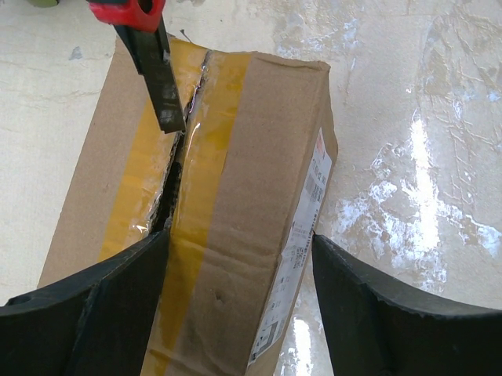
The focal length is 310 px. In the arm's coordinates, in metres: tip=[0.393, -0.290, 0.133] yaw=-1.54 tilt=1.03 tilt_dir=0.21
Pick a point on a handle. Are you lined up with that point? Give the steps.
Handle: at (140, 15)
Where the gripper would land if lowered vertically: (239, 240)
Offset right in the picture ≈ -0.003 m
Offset up in the picture ≈ 0.062 m
Picture right, in the arm's axes = (cos(yaw), sin(yaw)) = (cos(-1.54), sin(-1.54)) = (0.031, -1.000)
Picture up, in the arm's axes = (-sin(yaw), cos(yaw)) = (1.000, 0.031)
Move = offset right × picture right + offset up × picture up = -0.003 × (0.031, -1.000) + 0.062 × (1.000, 0.031) = (0.062, 0.005) m
Target = tip + move = (0.393, -0.290) + (0.062, 0.005) = (0.455, -0.285) m
Distance to move = √(0.062² + 0.005²) = 0.062 m
Lined up (within 0.02 m)? 0.062 ≥ 0.02, so no
